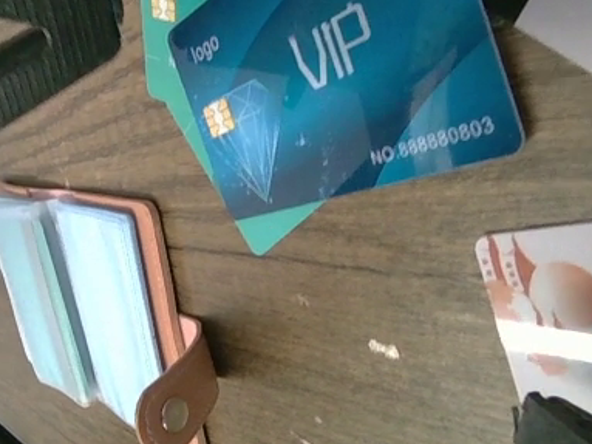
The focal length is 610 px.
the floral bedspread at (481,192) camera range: no floral bedspread visible
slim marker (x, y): not visible
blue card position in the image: (343,44)
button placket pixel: no button placket in view
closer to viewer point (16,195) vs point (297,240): point (297,240)
